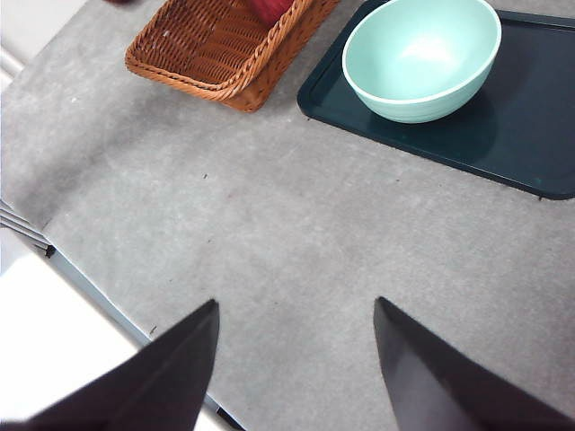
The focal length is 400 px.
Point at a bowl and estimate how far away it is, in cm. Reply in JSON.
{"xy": [421, 56], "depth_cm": 37.2}
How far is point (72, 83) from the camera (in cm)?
60.5
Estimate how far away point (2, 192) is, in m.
0.543
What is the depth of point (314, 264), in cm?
33.2
